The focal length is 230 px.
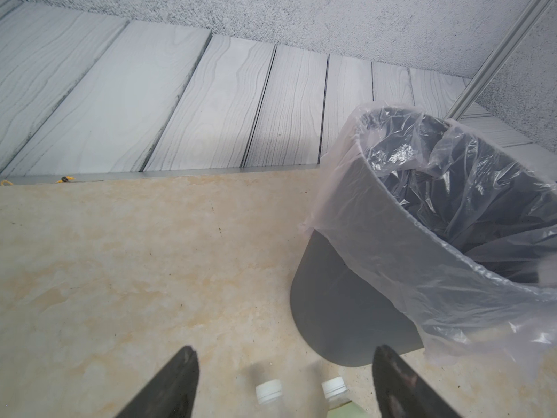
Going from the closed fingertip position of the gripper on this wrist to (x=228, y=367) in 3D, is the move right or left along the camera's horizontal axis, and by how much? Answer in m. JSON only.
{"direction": "left", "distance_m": 0.067}

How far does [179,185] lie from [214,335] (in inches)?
10.72

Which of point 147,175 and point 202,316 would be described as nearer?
point 202,316

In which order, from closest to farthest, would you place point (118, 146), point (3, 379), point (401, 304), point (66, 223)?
point (401, 304)
point (3, 379)
point (66, 223)
point (118, 146)

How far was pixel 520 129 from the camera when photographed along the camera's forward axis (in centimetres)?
75.7

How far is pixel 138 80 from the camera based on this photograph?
0.469 meters

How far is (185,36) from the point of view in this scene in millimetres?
531

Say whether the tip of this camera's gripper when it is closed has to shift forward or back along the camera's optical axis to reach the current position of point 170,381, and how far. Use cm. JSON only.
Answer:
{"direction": "back", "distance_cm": 2.3}

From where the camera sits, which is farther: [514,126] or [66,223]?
[514,126]

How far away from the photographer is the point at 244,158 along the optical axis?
0.543 metres

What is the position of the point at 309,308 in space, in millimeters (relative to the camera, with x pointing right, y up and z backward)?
(40, -122, -304)

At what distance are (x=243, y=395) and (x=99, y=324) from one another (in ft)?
0.678

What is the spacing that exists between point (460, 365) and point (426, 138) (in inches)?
15.57

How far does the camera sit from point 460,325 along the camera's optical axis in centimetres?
16.6

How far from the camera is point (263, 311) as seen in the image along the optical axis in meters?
0.371

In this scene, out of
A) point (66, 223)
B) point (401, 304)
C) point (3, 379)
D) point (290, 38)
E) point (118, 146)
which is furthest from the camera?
point (290, 38)

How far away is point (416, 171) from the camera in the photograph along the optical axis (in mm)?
316

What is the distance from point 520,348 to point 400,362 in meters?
0.158

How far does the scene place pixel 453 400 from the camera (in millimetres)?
378

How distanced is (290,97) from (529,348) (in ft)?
1.858

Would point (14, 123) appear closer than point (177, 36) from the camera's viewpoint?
Yes

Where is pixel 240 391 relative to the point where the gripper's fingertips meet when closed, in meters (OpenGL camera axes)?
(-0.049, -0.170, -0.204)

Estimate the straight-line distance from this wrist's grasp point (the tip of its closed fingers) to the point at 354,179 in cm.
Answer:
13.3

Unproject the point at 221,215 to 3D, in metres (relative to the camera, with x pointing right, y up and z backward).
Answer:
(-0.113, -0.014, -0.458)

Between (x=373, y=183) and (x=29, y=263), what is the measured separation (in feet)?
1.456

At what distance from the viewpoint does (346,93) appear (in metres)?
0.641

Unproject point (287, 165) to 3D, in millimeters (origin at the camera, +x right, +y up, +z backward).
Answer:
(20, 97, -574)
